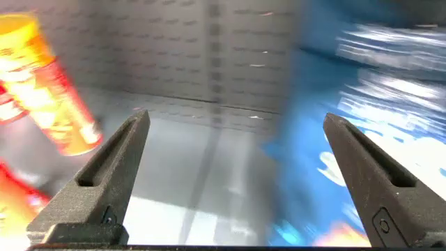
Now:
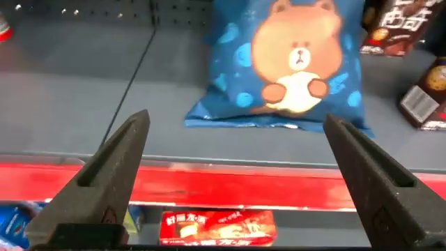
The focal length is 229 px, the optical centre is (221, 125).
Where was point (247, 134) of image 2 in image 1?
out of view
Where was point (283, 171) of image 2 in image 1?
out of view
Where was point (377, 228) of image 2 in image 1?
on the gripper
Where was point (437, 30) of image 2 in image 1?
out of view
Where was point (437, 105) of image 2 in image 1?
out of view
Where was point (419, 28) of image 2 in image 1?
out of view
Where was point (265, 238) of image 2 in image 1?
out of view
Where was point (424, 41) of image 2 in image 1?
out of view
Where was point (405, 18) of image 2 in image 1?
out of view
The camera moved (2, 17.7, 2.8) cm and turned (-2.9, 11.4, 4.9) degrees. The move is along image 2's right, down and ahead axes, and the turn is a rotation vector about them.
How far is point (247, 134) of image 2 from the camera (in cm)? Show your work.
Same point in image 1: out of view, so can't triangulate
Estimated depth ≈ 25.0 cm
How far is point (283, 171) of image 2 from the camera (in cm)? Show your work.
Same point in image 1: out of view, so can't triangulate
Estimated depth ≈ 22.3 cm
